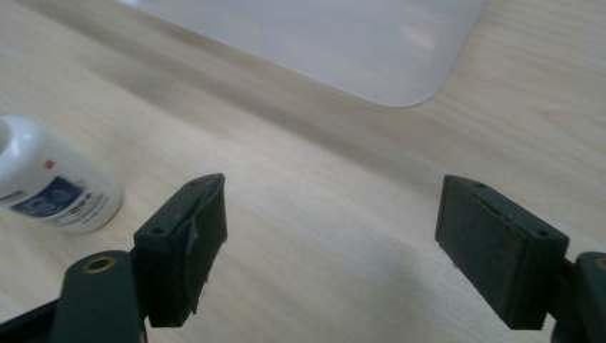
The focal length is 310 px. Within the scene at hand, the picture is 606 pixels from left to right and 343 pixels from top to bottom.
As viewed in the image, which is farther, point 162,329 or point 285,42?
point 285,42

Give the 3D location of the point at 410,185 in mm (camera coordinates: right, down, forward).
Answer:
(49, 6, 141)

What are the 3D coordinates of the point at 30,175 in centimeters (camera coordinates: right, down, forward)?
(-9.1, 0.1, 10.3)

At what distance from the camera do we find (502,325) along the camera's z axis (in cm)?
11.4

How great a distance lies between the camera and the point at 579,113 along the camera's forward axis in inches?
5.93

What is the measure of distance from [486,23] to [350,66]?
0.284ft

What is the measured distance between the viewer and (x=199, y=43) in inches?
7.66

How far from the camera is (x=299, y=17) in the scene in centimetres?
19.7

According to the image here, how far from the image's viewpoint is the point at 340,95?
6.58 inches

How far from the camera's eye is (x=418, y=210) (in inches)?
5.33

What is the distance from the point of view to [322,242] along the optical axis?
133mm

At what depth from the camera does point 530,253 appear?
0.06 m

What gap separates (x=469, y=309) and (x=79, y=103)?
22.4 cm

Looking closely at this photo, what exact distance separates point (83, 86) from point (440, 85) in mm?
208

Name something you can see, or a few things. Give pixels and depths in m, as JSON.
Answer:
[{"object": "bottle", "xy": [50, 187], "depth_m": 0.110}]

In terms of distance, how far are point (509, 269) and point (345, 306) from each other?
0.07m

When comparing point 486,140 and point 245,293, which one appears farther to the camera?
point 486,140

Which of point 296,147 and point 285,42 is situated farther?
point 285,42
